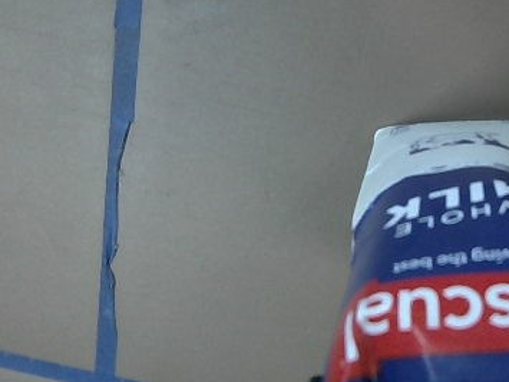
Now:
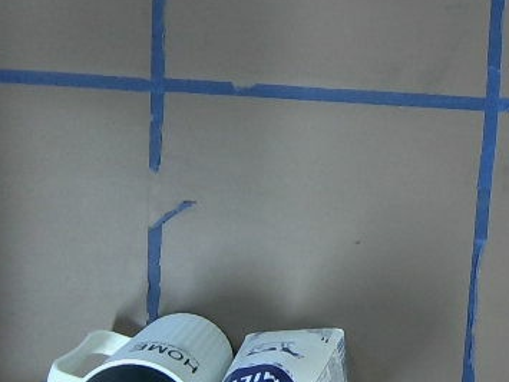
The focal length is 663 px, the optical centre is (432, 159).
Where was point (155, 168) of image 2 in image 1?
out of view
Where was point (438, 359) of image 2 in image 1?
[56, 302]
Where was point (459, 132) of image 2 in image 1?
out of view
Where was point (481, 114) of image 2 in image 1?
out of view
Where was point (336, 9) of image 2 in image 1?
out of view
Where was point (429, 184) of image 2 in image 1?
[26, 4]
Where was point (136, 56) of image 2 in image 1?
out of view
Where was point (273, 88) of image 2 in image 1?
out of view
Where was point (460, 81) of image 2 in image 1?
out of view
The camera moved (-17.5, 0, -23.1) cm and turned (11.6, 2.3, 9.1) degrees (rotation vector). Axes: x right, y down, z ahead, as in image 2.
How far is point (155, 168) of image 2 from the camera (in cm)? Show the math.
Match in image 1: out of view, so can't triangulate
Depth by eye ≈ 48.9 cm
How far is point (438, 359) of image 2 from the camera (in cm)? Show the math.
Match in image 1: (56, 302)
Lens distortion: small
With the camera's turn undone = (56, 302) rotated by (-11.6, -2.3, -9.1) degrees = (30, 524)
Parallax in x = 30 − 438 = -408 px
Pixels from centre = 30 − 432 = -402 px
Depth = (focal length × move right − pixels from centre × move ahead) ÷ parallax = (663 × (-17.5) − (-402) × (-23.1)) ÷ (-408) = (-11602.5 − 9286.2) ÷ (-408) = -20888.7 ÷ (-408) = 51.2 cm
